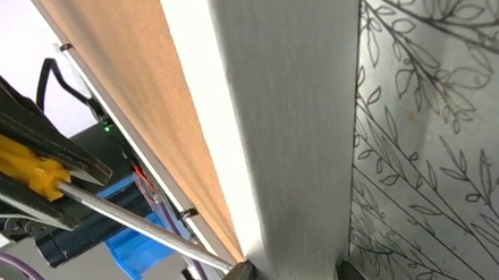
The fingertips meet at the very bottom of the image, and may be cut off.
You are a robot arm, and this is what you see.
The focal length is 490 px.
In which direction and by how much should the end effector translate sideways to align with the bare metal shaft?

left by 8.0 cm

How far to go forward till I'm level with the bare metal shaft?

roughly 4.5 cm

